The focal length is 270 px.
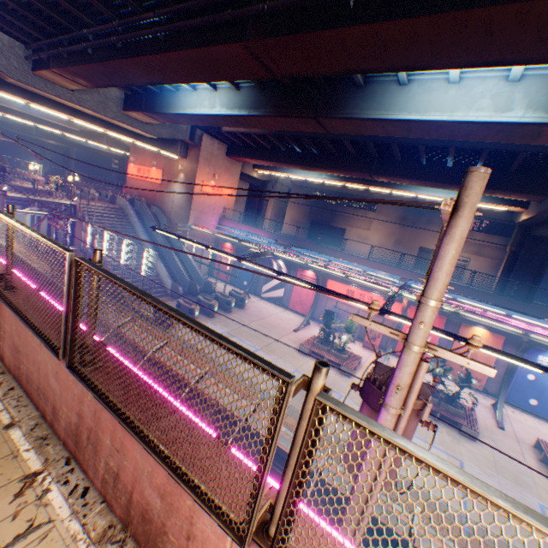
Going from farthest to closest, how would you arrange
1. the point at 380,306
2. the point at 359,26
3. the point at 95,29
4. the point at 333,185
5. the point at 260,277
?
1. the point at 333,185
2. the point at 260,277
3. the point at 95,29
4. the point at 380,306
5. the point at 359,26

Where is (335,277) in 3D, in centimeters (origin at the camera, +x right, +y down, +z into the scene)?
(565, 36, 2527)

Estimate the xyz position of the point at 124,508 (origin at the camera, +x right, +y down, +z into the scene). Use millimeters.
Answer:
(-1358, 2128, 2490)

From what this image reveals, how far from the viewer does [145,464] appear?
226 centimetres

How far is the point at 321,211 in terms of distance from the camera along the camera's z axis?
47.6 metres

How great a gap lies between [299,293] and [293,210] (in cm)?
2668

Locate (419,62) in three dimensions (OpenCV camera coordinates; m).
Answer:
(3.93, -5.71, 7.38)

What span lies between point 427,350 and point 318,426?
2.38 metres

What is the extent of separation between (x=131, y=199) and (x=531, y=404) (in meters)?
38.8

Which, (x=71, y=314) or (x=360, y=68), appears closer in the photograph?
(x=71, y=314)

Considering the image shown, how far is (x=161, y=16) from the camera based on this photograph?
32.1 ft

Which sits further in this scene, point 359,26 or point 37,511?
point 359,26

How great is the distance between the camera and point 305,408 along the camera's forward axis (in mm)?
1585

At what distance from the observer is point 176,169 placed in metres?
29.4

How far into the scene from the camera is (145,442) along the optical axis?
2166mm

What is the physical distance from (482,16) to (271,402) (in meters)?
15.0

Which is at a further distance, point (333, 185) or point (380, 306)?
point (333, 185)

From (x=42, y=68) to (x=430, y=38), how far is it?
20296 mm

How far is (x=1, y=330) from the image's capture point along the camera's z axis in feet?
13.3

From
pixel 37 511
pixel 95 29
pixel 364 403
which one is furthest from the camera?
pixel 95 29

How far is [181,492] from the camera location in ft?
6.69

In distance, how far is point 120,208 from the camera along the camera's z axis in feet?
88.5

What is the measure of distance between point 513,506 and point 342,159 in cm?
2546
